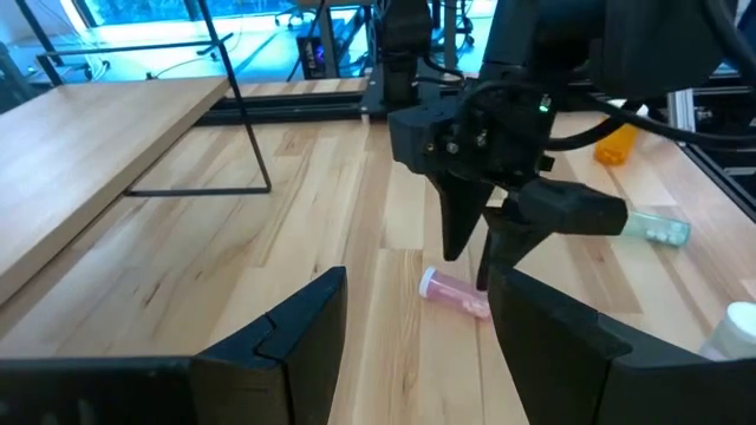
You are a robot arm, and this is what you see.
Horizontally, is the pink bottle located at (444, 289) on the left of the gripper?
No
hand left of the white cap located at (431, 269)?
Yes
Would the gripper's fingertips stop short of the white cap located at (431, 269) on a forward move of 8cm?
Yes
